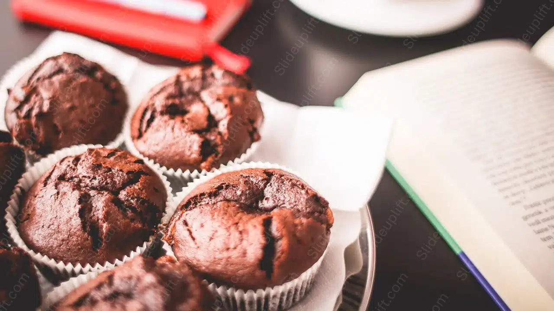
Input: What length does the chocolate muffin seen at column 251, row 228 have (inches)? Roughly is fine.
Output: 3
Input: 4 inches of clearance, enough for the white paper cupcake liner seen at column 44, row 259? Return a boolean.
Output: True
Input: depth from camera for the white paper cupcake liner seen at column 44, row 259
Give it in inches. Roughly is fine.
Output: 11
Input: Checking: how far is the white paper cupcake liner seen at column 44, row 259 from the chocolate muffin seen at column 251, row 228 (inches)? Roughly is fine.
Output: 4
